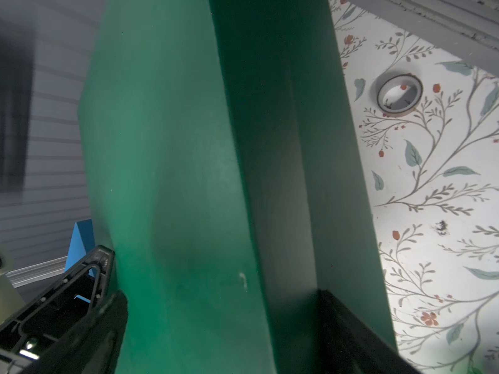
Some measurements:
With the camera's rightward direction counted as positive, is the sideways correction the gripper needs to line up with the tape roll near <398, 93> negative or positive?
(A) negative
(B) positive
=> B
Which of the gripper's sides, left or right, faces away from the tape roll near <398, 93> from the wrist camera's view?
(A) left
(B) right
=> A
